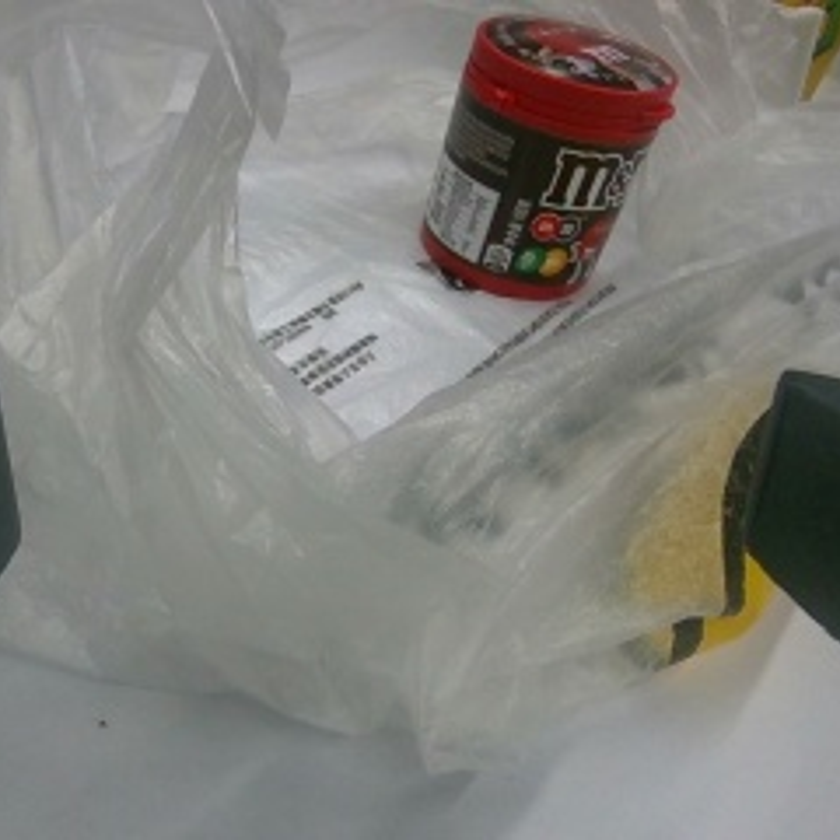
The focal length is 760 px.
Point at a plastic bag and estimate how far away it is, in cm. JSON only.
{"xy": [435, 575], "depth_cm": 12.8}
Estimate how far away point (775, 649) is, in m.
0.177
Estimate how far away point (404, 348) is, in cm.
23.5
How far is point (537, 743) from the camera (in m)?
0.152
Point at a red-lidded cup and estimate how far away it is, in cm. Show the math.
Pixel: (561, 110)
Edge pixels: (450, 133), (625, 184)
Span in pixels = √((625 - 450)² + (184 - 133)²) = 182 px
Physical span ≈ 5.7 cm
Distance = focal length × physical span / span in pixels = 760 × 5.7 / 182 = 23.8 cm
